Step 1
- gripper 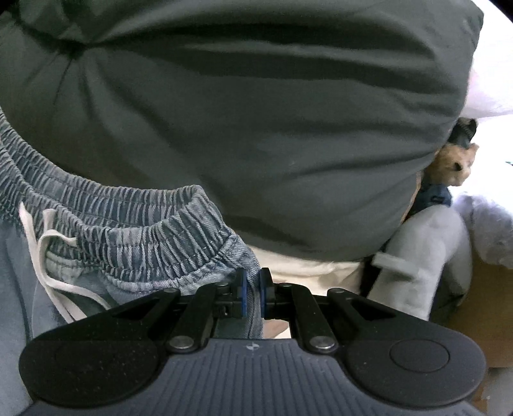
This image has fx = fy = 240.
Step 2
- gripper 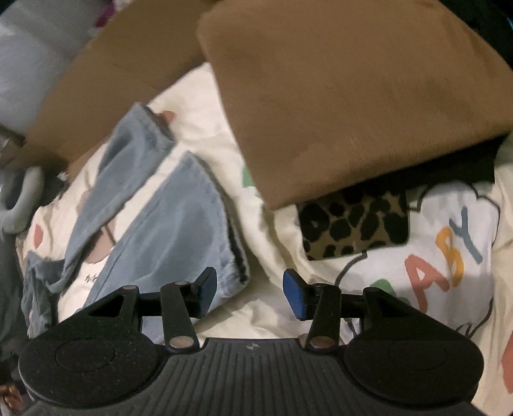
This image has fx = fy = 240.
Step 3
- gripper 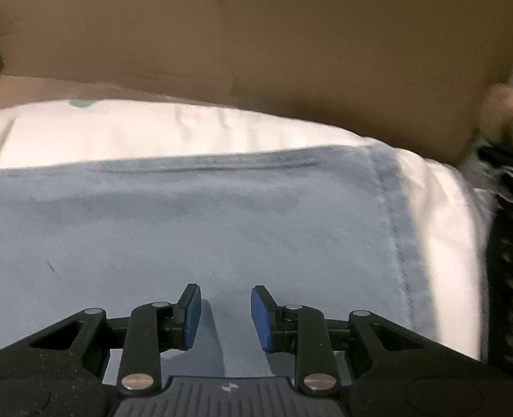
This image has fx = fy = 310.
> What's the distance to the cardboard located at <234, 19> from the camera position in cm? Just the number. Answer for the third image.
22.6
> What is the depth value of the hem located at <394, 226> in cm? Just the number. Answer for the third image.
21.4
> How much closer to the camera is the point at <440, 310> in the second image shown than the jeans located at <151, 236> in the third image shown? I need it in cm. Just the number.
7.9
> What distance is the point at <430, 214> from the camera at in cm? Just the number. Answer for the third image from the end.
22.4
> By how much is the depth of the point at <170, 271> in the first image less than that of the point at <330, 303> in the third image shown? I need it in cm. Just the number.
5.8
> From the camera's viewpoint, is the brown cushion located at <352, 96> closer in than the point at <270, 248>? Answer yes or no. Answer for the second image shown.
yes
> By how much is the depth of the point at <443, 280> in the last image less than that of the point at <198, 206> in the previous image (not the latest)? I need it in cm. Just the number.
8.5
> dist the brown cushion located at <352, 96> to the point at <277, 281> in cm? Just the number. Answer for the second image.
15.8
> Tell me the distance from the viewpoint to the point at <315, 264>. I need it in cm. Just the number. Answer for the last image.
20.4
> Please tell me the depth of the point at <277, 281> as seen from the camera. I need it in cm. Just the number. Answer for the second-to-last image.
20.2
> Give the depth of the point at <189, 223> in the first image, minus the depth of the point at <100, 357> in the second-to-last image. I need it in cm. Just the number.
8.0
